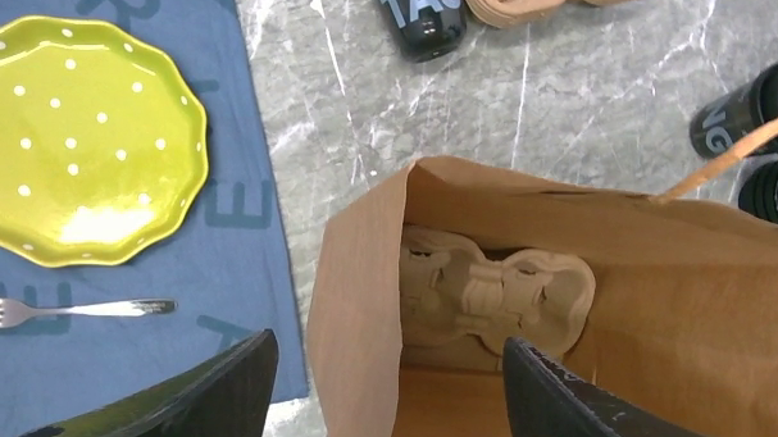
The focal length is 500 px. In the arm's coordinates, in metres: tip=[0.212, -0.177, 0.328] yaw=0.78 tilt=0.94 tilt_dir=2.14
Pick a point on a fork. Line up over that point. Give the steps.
Fork: at (21, 315)
Spot straight below the gripper: (305, 311)
Gap right in the picture ≈ -0.223 m
Gap up in the picture ≈ -0.004 m
Picture right, in the arm's axes = (cos(yaw), sin(yaw)) = (cos(0.78), sin(0.78)) = (0.711, 0.703)
Picture up, in the arm's axes = (-sin(yaw), cos(yaw)) = (-0.703, 0.711)
Move = gap right · picture right + gap up · picture up = -0.223 · (0.711, 0.703) + (-0.004) · (-0.703, 0.711) = (-0.156, -0.160) m
New position = tip + move = (0.212, -0.177) + (-0.156, -0.160) = (0.056, -0.337) m
Distance to move = √((-0.156)² + (-0.160)²) = 0.223 m
Already lined up (within 0.02 m)? 0.223 ≥ 0.02, so no
